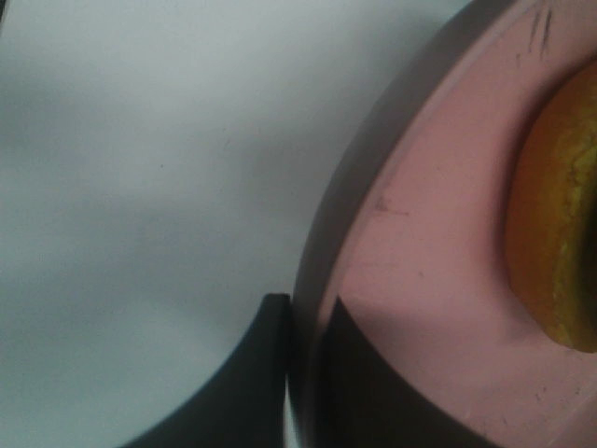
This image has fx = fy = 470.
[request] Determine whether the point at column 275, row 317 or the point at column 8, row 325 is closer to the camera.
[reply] The point at column 275, row 317, by the look of it.
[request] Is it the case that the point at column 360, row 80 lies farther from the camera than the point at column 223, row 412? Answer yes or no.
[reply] Yes.
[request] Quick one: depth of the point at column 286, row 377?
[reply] Estimated at 4.0 inches.
